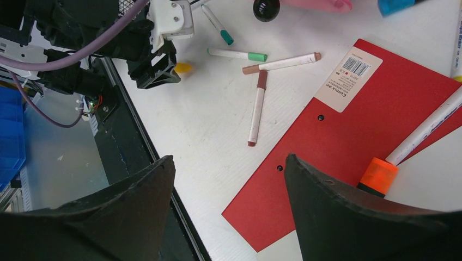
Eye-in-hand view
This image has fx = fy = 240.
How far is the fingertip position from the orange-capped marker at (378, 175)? about 19.3 centimeters
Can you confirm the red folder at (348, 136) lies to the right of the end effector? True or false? true
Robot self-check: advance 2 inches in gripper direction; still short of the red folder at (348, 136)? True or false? true
